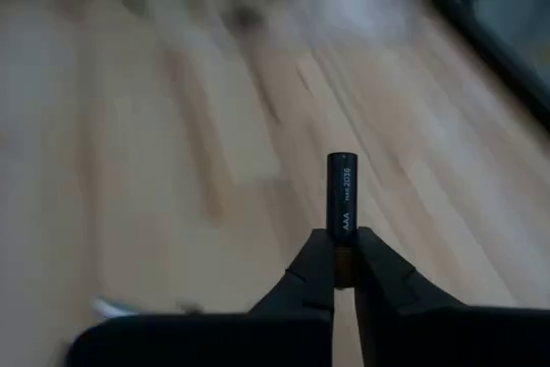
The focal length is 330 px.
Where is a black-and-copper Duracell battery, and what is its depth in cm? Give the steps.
Location: (343, 161)
Edge pixels: (341, 153), (341, 287)
Size in pixels = 287 - 153 = 134 px
Real size ~ 4.1 cm
Distance from the camera = focal length * real size / size in pixels = 330 * 4.1 / 134 = 10.1 cm
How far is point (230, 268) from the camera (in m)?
0.217
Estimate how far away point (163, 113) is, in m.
0.281
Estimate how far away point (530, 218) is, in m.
0.260
